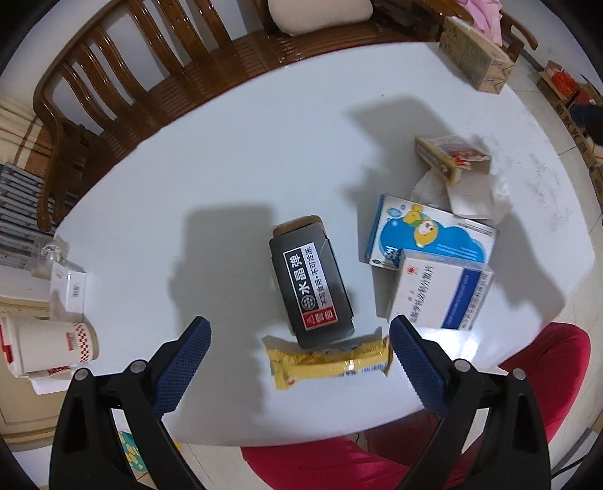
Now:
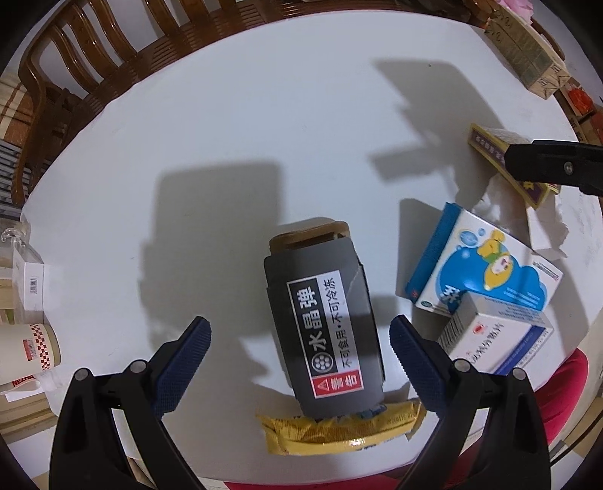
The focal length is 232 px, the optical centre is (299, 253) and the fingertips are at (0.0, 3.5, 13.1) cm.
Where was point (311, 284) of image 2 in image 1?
[297, 252]
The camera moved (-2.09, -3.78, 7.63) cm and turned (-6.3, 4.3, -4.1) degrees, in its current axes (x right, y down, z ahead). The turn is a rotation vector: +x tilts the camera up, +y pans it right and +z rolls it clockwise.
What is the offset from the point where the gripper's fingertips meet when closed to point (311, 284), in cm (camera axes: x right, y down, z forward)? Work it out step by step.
Same point in image 1: (297, 252)
Lens distortion: small
Without the rotation = (297, 252) rotated by (6.3, -4.3, 4.1) degrees = (280, 226)
Parallax in y = 226 - 284 = -58 px
Pixels from centre = 226 - 253 = -27 px
Depth = (focal length * move down - pixels from centre * move ahead) / parallax = (232 * (-3.78) - (-27) * 7.63) / (-58) = (-876.96 - (-206.01)) / (-58) = -670.95 / (-58) = 11.6 cm
Right of the camera = (x - centre x) * depth / focal length = (311 - 299) * 11.6 / 232 = 0.6 cm
Down from the camera = (y - centre y) * depth / focal length = (284 - 253) * 11.6 / 232 = 1.5 cm
Offset = (right, down, depth) - fingertips = (0.6, 1.5, 11.6) - (0.0, 3.5, 13.1) = (0.6, -2.0, -1.5) cm
Between the fingers? no
